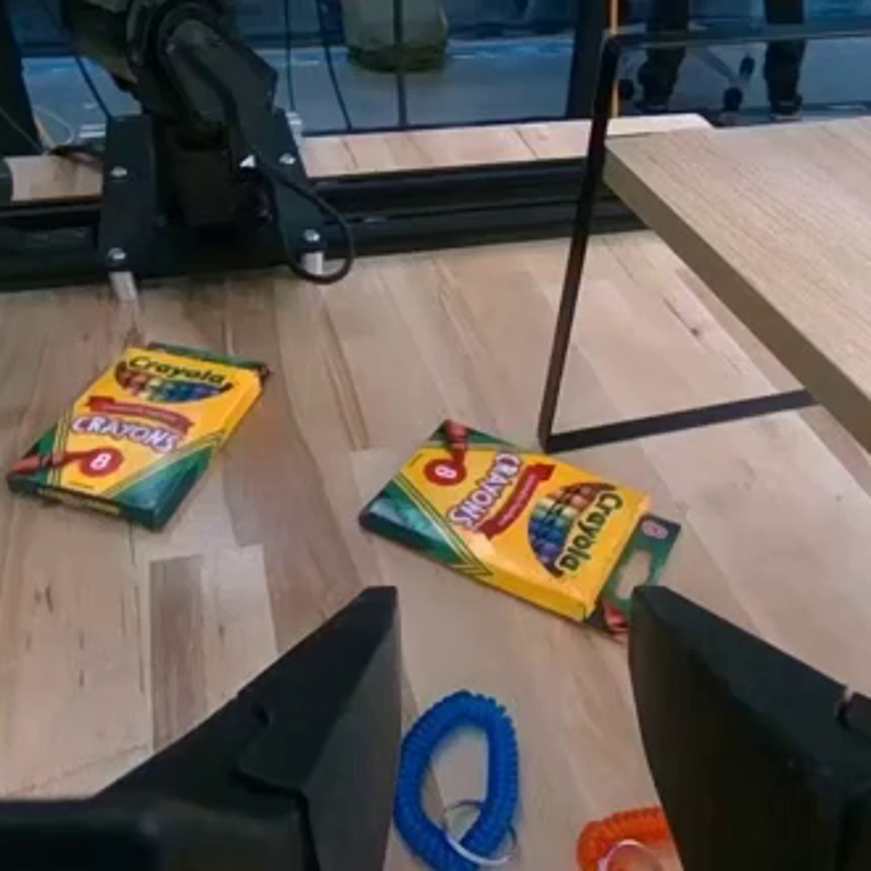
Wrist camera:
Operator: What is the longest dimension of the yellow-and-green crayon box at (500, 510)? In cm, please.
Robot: About 11.3 cm
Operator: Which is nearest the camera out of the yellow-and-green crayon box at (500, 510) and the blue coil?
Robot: The blue coil
